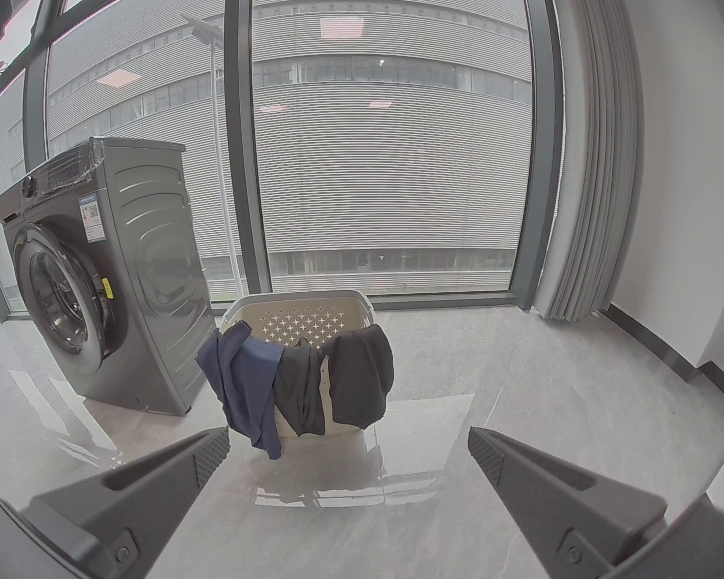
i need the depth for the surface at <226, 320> 60.0 cm
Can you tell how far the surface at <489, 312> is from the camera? 134.4 cm
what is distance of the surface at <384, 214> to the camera 124.2 cm
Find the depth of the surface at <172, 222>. 65.8 cm
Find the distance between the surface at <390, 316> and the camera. 130.2 cm
